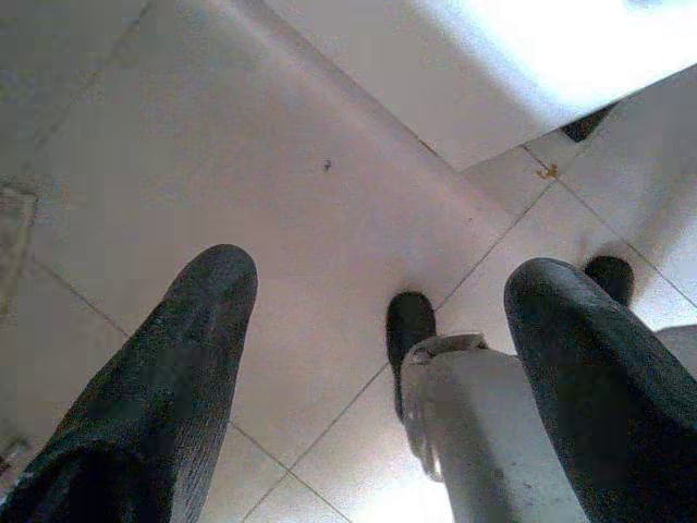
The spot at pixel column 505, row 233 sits 0.618 m from the camera.
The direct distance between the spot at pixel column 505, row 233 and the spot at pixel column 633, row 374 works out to 0.584 m.
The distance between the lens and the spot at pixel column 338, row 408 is 0.633 m.
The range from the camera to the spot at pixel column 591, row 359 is 0.071 m.
